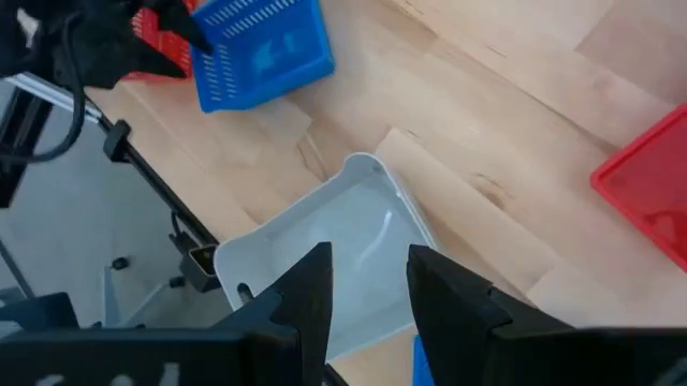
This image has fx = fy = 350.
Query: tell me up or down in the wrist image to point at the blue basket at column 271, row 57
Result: up
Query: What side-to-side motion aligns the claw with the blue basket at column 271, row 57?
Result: 3.6 inches left
